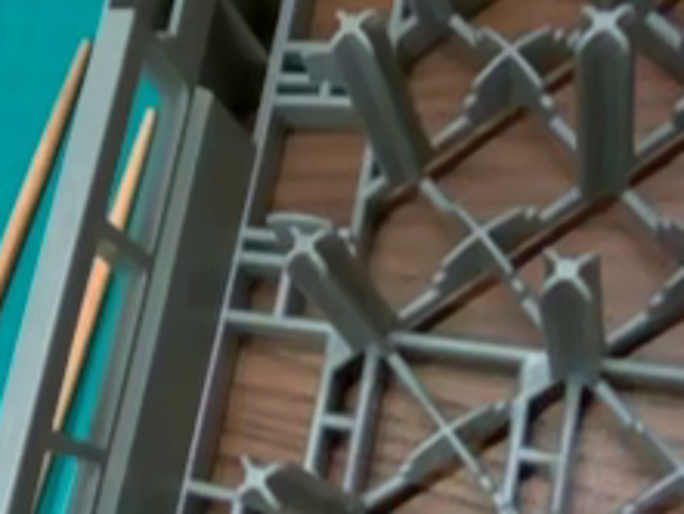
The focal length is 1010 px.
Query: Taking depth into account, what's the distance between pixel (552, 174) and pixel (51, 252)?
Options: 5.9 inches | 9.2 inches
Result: 5.9 inches
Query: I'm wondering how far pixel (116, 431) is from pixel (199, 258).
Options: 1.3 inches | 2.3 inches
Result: 2.3 inches
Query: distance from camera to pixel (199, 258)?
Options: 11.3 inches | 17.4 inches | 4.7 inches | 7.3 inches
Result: 11.3 inches
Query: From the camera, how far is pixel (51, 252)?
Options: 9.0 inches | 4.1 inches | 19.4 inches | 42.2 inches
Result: 9.0 inches
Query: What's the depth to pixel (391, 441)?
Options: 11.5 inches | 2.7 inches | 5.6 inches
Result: 11.5 inches
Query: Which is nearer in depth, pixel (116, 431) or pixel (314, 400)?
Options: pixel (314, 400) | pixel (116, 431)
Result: pixel (116, 431)
